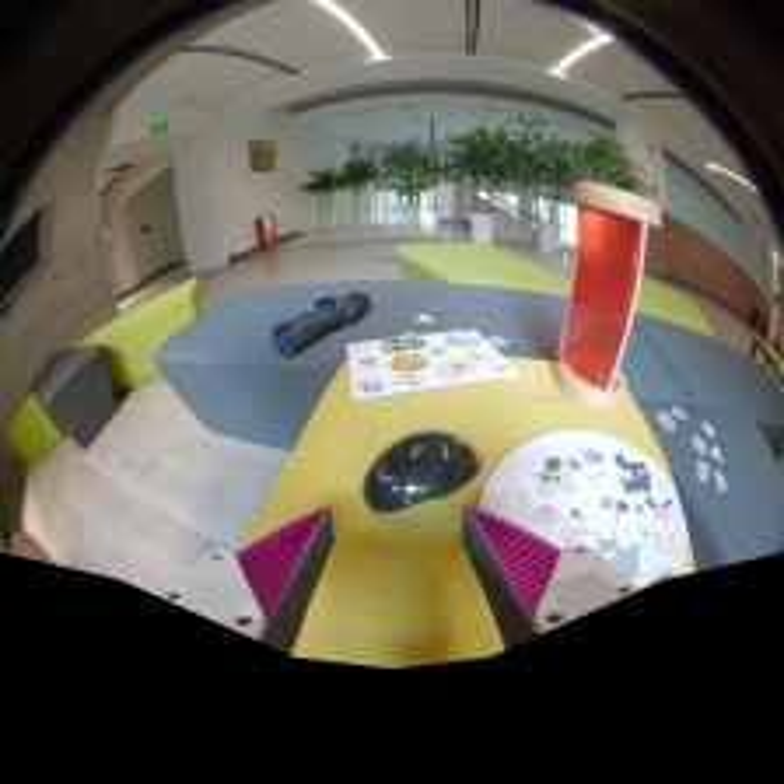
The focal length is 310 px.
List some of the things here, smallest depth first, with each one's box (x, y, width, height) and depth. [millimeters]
- round white sticker sheet: [480, 430, 210, 158], 220 mm
- black computer mouse: [364, 430, 119, 81], 226 mm
- rectangular white sticker sheet: [346, 329, 172, 70], 408 mm
- green bench: [396, 242, 318, 94], 1072 mm
- green potted plant: [441, 122, 73, 123], 2668 mm
- red fire extinguisher box: [256, 217, 20, 31], 4297 mm
- green potted plant: [340, 158, 38, 66], 4817 mm
- green potted plant: [382, 140, 56, 84], 4819 mm
- green potted plant: [301, 164, 39, 67], 4975 mm

